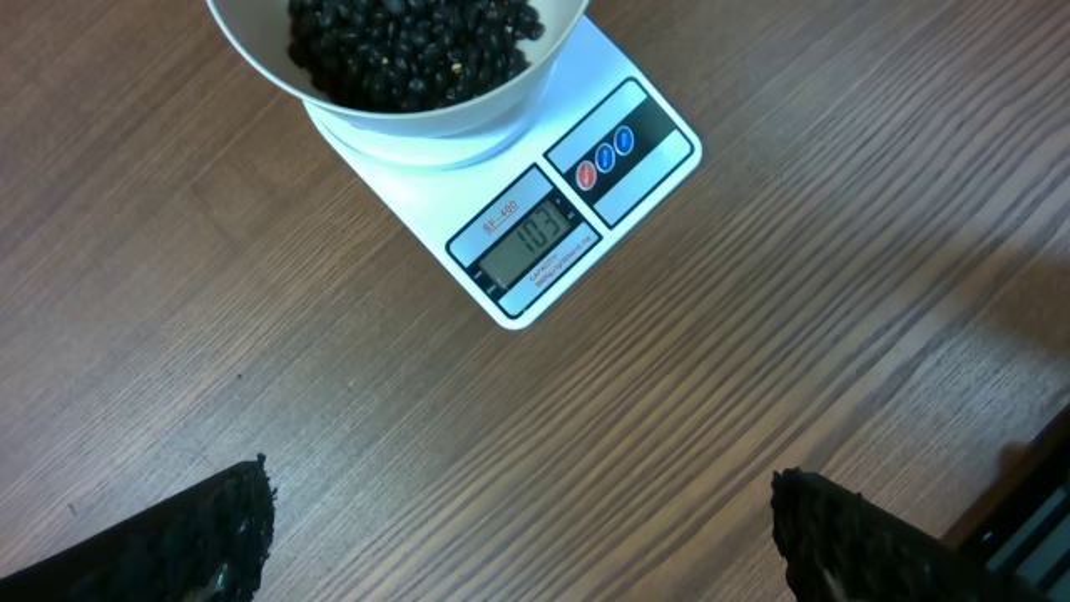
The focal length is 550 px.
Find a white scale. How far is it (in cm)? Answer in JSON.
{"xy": [522, 194], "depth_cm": 29.3}
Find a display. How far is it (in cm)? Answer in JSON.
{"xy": [544, 226], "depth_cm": 29.4}
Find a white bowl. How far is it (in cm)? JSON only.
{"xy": [264, 30], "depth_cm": 24.5}
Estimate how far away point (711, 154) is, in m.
0.318
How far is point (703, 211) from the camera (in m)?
0.316
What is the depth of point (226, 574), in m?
0.082
